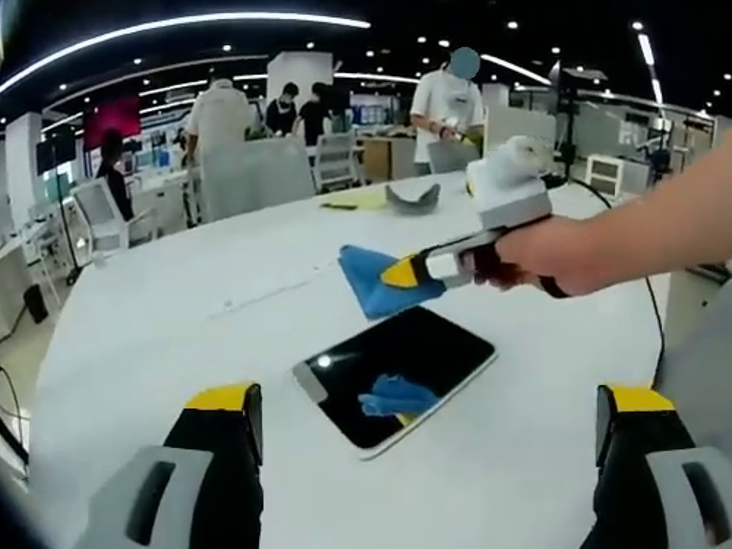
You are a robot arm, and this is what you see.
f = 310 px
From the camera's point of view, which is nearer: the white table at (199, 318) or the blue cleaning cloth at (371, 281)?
blue cleaning cloth

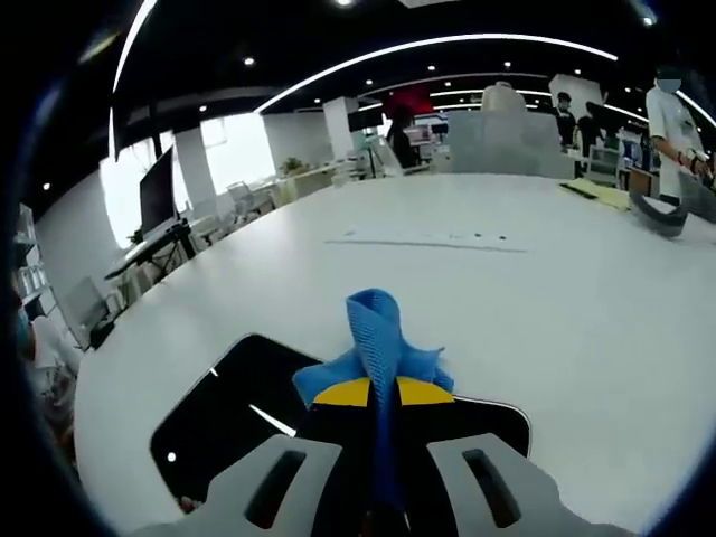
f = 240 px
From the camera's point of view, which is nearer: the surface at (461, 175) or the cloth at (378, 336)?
cloth at (378, 336)

